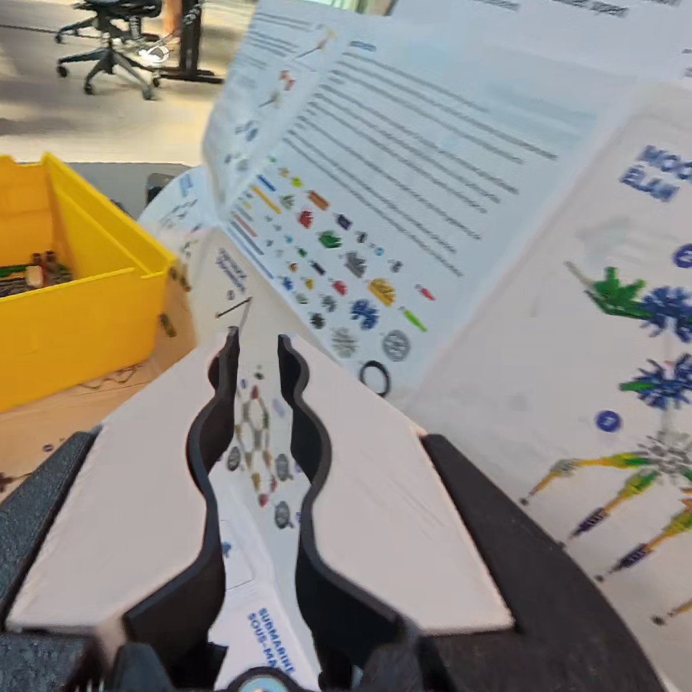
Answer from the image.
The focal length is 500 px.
The distance from the camera to the spot at (592, 418) is 0.179 m.
From the spot at (40, 400) to the spot at (139, 6) it is 3.606 m.
Of the spot at (341, 315) and the spot at (139, 6), the lower depth value goes to the spot at (341, 315).
In this image, the depth of the spot at (380, 135) is roughly 0.257 m.
The nearer to the camera, of the spot at (540, 262) and the spot at (189, 681), is the spot at (540, 262).
The depth of the spot at (40, 400) is 0.339 m.
The distance separating the spot at (189, 681) and the spot at (592, 418) is roughly 0.221 m.
A string stretched from the spot at (341, 315) to the spot at (540, 262) would measure 0.093 m.
